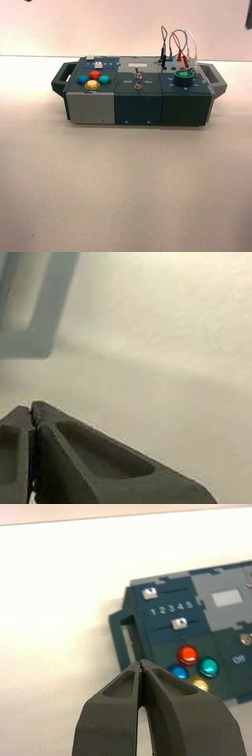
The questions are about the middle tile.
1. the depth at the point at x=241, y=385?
37.1cm
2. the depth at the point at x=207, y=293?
36.3cm
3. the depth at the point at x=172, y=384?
36.4cm
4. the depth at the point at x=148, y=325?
35.8cm
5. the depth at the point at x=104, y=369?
35.5cm
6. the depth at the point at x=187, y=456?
36.8cm
